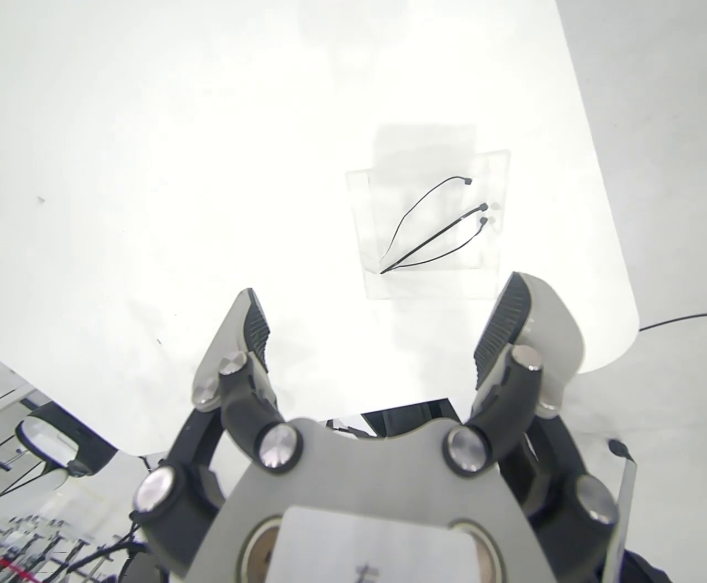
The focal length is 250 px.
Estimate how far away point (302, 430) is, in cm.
6.1
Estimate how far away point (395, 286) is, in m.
0.229
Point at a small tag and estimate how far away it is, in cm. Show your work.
Pixel: (320, 545)
Endpoints: (275, 544), (474, 544)
Apparent size = 474 - 275 = 199 px
Actual size ~ 3.5 cm
Distance from the camera = focal length * actual size / apparent size = 250 * 3.5 / 199 = 4.4 cm
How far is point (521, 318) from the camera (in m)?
0.086
